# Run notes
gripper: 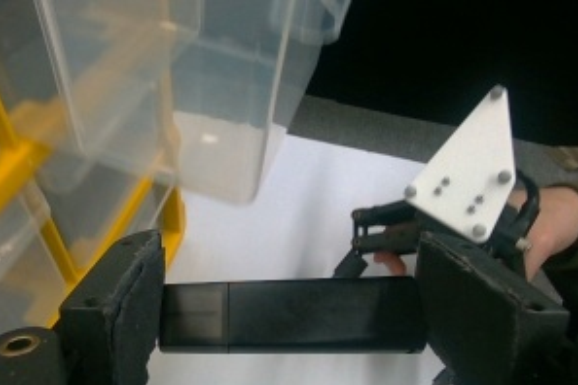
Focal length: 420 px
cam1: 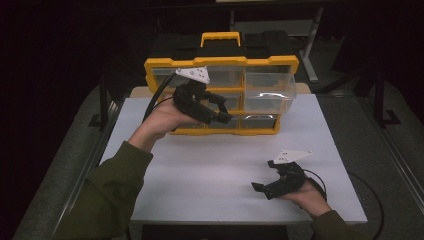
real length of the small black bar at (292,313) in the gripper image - 5.4 cm
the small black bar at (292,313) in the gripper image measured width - 1.5 cm
